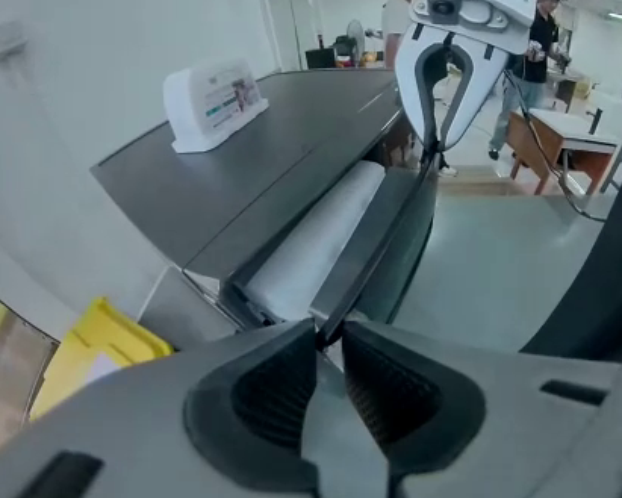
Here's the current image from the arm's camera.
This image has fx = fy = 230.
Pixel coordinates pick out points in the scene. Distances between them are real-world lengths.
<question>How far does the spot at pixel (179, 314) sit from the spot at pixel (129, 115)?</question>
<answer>Approximately 0.677 m</answer>
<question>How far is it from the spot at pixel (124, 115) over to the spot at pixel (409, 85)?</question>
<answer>Approximately 0.868 m</answer>
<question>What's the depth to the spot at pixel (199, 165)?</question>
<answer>Approximately 0.230 m</answer>
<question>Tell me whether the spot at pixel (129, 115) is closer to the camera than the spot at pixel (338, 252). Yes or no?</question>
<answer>No</answer>
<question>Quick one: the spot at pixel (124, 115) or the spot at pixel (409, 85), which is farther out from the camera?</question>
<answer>The spot at pixel (124, 115)</answer>
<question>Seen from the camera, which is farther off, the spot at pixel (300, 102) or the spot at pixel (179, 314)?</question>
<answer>The spot at pixel (179, 314)</answer>
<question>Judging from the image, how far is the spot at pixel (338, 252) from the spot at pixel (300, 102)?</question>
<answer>Approximately 0.288 m</answer>
